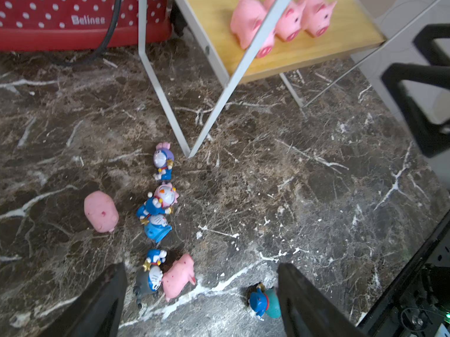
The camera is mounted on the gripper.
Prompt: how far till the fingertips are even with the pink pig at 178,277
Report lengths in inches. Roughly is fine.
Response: 3 in

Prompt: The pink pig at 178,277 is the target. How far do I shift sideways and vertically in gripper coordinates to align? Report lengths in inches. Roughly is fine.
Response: 1 in to the left, 5 in down

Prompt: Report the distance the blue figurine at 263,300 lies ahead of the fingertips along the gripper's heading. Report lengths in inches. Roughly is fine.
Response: 3 in

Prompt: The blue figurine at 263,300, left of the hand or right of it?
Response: right

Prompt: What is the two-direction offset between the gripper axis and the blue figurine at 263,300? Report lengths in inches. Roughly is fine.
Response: 3 in to the right, 7 in down

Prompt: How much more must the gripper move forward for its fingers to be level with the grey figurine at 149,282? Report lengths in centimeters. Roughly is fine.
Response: 7 cm

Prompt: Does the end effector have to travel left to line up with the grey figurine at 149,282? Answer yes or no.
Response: yes

